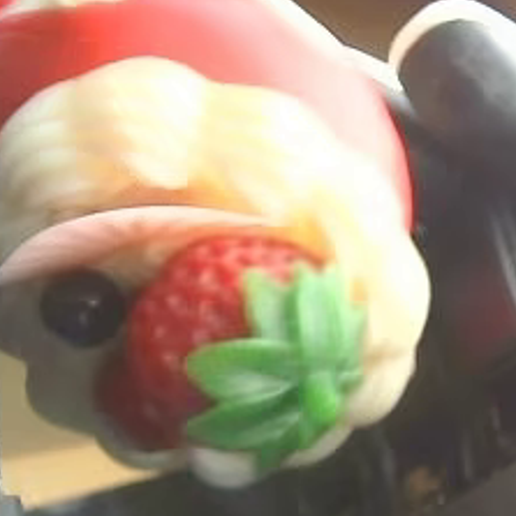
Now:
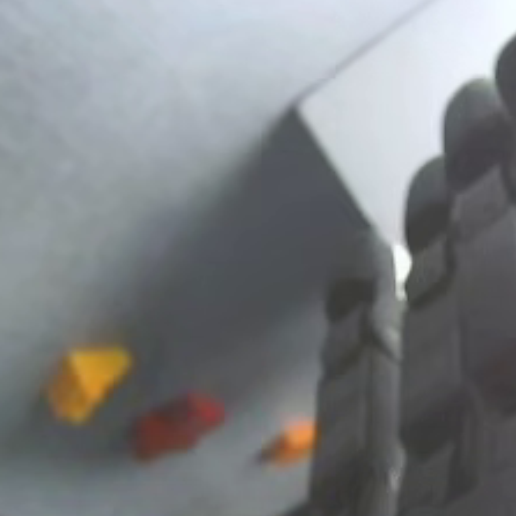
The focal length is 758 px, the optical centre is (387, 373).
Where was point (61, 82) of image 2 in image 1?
out of view
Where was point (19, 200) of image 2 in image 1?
out of view
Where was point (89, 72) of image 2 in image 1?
out of view
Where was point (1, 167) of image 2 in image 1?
out of view
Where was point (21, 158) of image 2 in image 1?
out of view
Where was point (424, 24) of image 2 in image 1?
out of view
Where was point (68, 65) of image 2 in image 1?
out of view
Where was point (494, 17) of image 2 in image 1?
out of view
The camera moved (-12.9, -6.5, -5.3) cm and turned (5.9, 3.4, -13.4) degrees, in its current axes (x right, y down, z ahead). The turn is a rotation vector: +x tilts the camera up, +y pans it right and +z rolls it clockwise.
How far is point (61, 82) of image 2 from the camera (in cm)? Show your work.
Same point in image 1: out of view, so can't triangulate
Estimated depth ~ 23.0 cm
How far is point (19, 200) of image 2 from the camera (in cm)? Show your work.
Same point in image 1: out of view, so can't triangulate
Estimated depth ~ 26.3 cm
